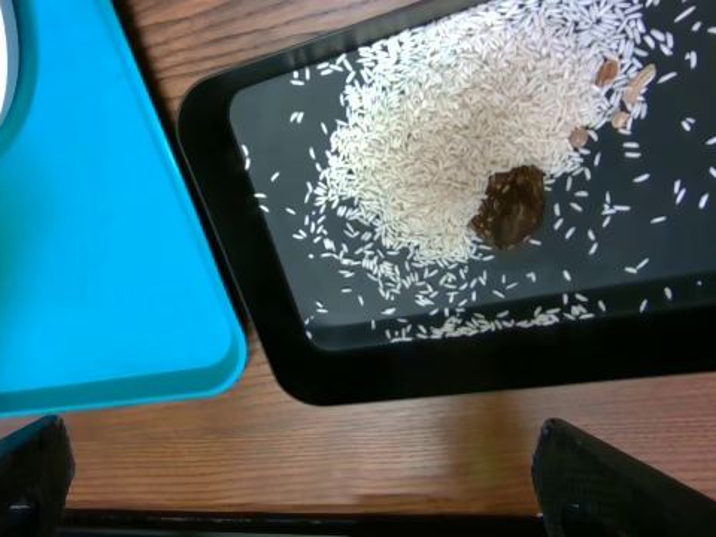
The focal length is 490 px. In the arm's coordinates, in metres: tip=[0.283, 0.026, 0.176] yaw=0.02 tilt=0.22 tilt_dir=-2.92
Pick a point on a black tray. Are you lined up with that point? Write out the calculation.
Black tray: pixel (339, 367)
Where the gripper would land: (375, 180)
Gap right in the picture: about -0.013 m
Gap up in the picture: about -0.119 m
Picture right, in the arm's axes = (cos(yaw), sin(yaw)) = (cos(0.02), sin(0.02)) = (1.000, 0.020)
Picture up, in the arm's axes = (-sin(yaw), cos(yaw)) = (-0.020, 1.000)
Move = gap right * picture right + gap up * picture up = -0.013 * (1.000, 0.020) + (-0.119) * (-0.020, 1.000) = (-0.011, -0.119) m
Target = tip + move = (0.283, 0.026) + (-0.011, -0.119) = (0.272, -0.093) m
Length of the move = sqrt((-0.011)^2 + (-0.119)^2) = 0.120 m
Lined up (within 0.02 m)? 0.120 >= 0.02, so no
